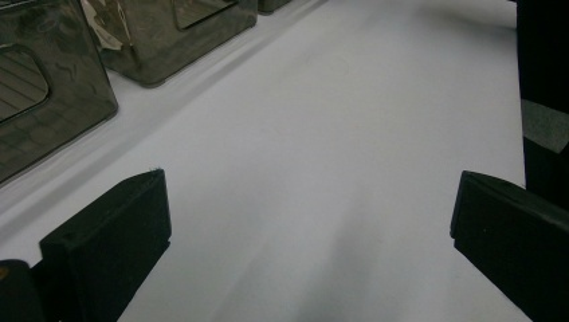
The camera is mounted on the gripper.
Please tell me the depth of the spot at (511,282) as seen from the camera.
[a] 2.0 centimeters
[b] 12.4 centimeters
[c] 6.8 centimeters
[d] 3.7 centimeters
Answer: c
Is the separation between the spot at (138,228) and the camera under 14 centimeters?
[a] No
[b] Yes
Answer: b
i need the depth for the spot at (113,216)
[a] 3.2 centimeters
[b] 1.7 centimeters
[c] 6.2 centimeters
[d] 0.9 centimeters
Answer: c
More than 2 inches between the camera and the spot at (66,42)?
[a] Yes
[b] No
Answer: a
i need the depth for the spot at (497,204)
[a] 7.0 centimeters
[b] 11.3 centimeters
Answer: a
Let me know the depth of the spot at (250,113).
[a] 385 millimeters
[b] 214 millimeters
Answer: b
